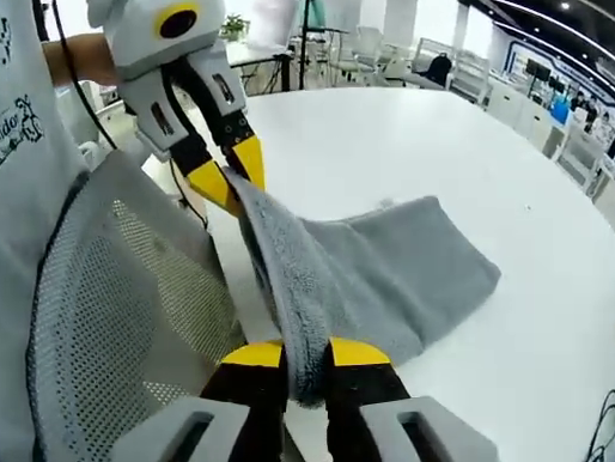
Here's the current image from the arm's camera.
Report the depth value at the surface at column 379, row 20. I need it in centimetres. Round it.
301 cm
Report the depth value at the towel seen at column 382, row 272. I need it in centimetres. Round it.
27 cm
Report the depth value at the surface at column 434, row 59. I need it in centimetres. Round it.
205 cm
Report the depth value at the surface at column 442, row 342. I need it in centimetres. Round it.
23 cm
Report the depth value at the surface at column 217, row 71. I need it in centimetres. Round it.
15 cm
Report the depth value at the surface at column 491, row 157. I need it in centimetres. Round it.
53 cm
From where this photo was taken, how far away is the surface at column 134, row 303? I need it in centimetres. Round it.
17 cm
